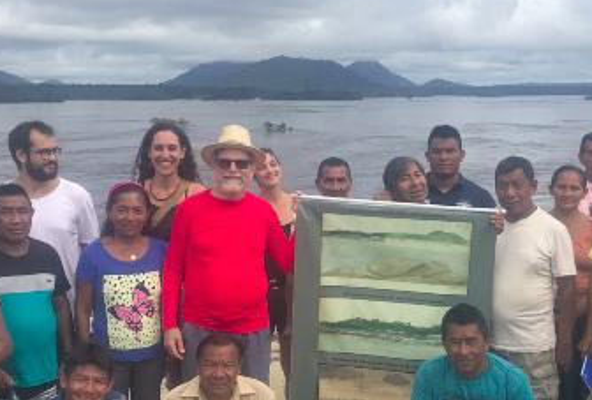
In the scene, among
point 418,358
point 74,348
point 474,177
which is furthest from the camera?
point 474,177

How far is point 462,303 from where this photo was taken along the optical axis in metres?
5.07

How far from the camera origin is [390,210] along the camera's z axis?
5424 mm

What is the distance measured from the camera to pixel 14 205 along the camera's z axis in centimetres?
514

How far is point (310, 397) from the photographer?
18.8 ft

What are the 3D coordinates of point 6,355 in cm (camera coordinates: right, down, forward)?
(-142, 77, 492)

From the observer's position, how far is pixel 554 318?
548cm

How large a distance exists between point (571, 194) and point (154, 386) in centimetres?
274

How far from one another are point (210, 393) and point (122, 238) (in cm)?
102

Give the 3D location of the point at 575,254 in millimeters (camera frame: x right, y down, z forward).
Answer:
(1712, 335, 5804)

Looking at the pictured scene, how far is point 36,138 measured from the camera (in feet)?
19.5

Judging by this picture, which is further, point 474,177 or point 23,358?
point 474,177

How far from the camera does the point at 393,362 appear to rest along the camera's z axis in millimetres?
5582

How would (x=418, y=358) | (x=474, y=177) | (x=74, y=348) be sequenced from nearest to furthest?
1. (x=74, y=348)
2. (x=418, y=358)
3. (x=474, y=177)

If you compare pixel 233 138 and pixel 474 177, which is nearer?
pixel 233 138

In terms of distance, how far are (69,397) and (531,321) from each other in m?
2.50

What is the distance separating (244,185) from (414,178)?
1147 millimetres

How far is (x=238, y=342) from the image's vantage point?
16.3 feet

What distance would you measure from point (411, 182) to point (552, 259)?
0.99 meters

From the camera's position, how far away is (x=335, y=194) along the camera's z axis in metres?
6.37

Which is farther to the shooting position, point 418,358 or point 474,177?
point 474,177

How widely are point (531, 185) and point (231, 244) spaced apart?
1.70m

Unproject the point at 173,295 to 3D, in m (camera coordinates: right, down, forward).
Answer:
(-0.66, 0.52, 5.31)
